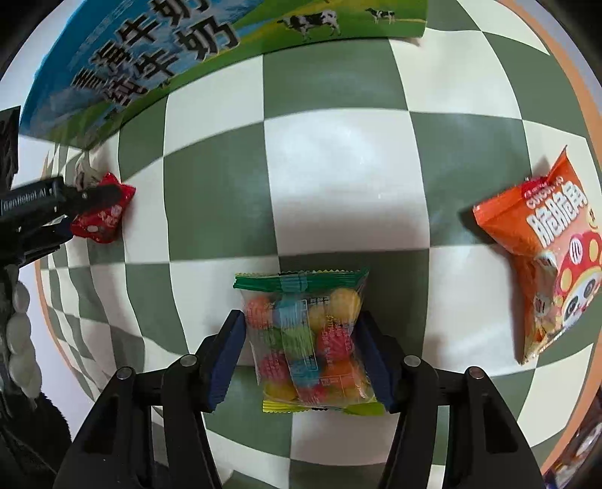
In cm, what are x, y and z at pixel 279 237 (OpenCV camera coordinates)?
(-1.0, -0.8, 11.2)

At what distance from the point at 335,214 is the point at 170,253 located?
10.6 cm

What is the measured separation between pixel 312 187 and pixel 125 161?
0.17 meters

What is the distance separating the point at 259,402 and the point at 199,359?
0.254ft

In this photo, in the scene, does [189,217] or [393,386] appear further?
[189,217]

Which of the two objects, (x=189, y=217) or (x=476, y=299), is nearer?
(x=476, y=299)

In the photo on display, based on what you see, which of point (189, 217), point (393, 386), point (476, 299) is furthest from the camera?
point (189, 217)

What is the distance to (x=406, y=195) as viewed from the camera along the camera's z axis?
0.09m

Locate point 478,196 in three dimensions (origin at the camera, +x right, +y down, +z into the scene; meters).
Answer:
(0.081, -0.026, 0.080)

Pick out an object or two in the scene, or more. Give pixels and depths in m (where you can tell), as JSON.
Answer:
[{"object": "printed milk carton box", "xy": [151, 56]}, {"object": "green-and-white checked cloth", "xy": [339, 169], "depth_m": 0.098}]

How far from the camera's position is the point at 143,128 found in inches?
5.28

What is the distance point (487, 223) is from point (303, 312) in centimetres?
9.1

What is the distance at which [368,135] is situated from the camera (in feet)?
0.30

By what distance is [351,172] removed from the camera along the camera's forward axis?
9.7cm

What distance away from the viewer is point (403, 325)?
0.327 feet

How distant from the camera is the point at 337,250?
4.13 inches

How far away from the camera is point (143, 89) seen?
0.408ft

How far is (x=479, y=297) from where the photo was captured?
84mm
